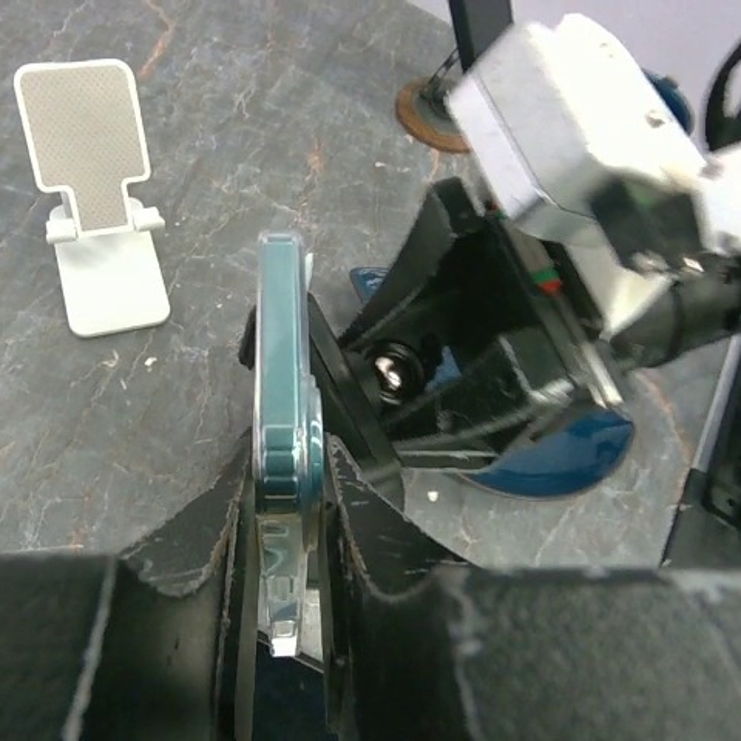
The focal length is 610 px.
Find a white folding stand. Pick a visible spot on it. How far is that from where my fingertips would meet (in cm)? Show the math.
Where the fingertips would meet: at (290, 448), depth ≈ 14.9 cm
White folding stand: at (81, 115), depth ≈ 34.3 cm
Ahead = object depth - fingertip depth = 34.3 - 14.9 = 19.4 cm
Right of the fingertips ≈ -12.2 cm
Down from the fingertips ≈ -16.6 cm
Total distance = √(ahead² + right² + down²) = √(19.4² + (-12.2)² + (-16.6)²) = 28.3 cm
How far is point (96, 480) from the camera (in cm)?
35.6
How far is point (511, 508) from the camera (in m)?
0.395
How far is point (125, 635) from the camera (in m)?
0.038
